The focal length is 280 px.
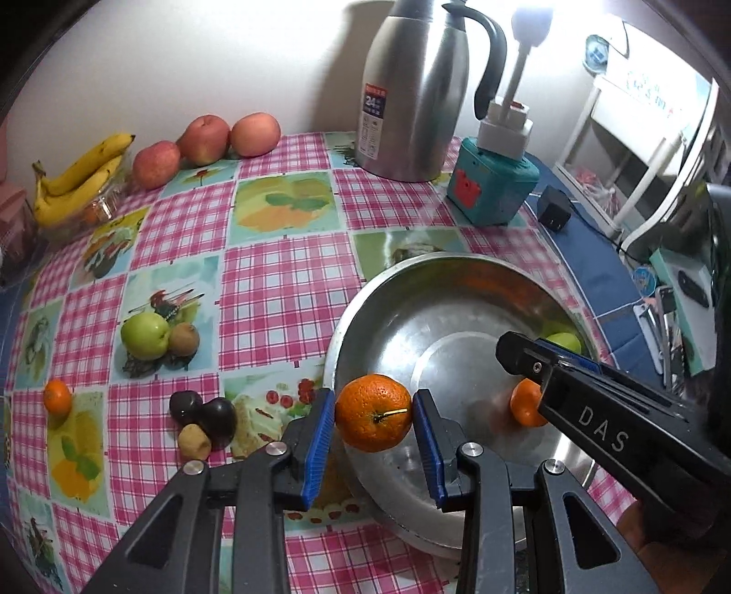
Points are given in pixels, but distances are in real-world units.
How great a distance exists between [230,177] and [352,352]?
0.958ft

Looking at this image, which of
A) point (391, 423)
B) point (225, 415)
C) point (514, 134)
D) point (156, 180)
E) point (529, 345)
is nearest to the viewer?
point (391, 423)

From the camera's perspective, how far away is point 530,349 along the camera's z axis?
0.14m

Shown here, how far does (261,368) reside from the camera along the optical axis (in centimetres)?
19.4

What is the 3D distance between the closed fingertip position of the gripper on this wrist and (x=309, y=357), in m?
0.09

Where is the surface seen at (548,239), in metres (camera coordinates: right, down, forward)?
(0.239, -0.111, 0.312)

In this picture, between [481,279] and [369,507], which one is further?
[481,279]

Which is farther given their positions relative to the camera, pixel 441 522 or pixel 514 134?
pixel 514 134

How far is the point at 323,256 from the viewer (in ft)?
0.82

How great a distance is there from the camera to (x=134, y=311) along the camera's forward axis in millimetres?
199

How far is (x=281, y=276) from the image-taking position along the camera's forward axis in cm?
23.4

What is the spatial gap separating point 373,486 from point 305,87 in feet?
1.61

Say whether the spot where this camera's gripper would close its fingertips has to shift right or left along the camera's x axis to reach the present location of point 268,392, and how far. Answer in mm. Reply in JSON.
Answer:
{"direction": "left", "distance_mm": 73}

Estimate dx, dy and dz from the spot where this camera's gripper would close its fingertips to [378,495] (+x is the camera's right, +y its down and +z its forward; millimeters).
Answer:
(5, 65, 8)

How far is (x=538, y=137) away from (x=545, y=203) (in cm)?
29.9

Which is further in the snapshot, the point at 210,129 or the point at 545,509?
the point at 210,129

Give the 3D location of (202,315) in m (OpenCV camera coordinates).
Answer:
(-0.142, -0.005, 0.207)

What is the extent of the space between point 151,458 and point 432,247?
31.5 cm

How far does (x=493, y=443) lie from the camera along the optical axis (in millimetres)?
185

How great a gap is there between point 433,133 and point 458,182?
69 mm

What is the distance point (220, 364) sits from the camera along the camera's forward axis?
0.627ft

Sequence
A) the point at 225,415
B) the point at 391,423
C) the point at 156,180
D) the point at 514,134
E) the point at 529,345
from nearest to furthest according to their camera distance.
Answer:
the point at 391,423, the point at 529,345, the point at 225,415, the point at 514,134, the point at 156,180

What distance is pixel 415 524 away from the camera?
135mm

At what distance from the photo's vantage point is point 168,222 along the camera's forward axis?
0.820 ft

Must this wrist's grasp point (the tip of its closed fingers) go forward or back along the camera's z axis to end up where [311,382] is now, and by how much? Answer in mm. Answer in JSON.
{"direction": "forward", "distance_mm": 64}

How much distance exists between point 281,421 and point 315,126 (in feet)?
1.41

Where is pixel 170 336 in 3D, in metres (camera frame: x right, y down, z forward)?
(-0.151, 0.011, 0.173)
